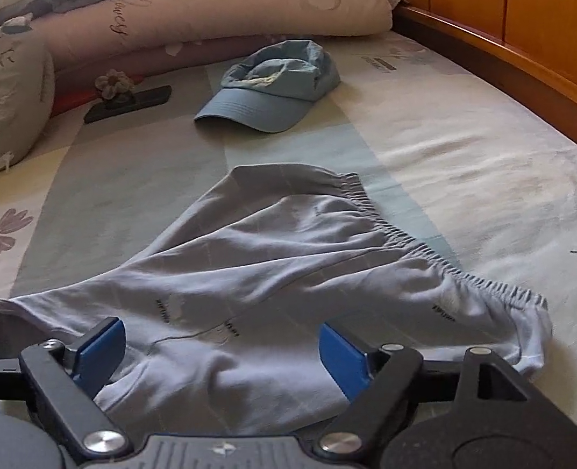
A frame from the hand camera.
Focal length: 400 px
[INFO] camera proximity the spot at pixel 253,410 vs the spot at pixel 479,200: The spot at pixel 253,410.
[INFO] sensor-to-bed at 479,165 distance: 42 cm.
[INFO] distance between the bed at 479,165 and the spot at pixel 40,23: 84 cm.
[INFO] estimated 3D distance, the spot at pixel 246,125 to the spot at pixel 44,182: 30 cm.
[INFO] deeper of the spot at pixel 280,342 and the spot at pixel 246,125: The spot at pixel 246,125.
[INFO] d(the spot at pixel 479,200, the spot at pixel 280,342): 25 cm.
